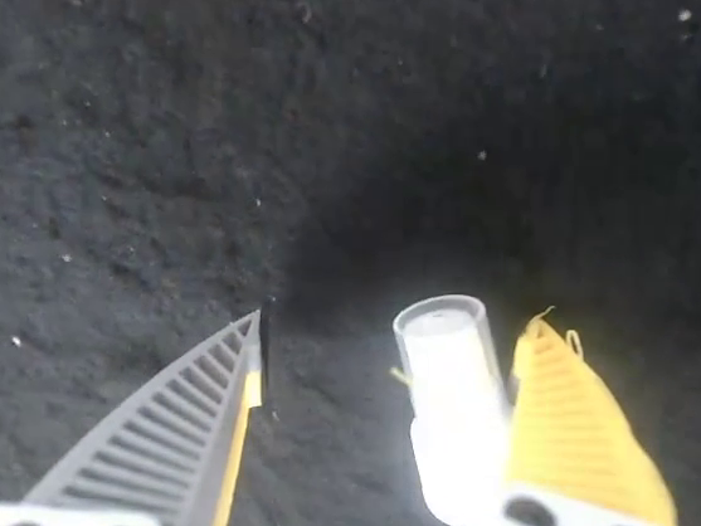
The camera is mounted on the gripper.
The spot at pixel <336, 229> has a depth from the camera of 13.1 centimetres.
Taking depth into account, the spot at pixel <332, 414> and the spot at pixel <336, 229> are 4.9 centimetres apart.
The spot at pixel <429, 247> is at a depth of 12.9 centimetres.
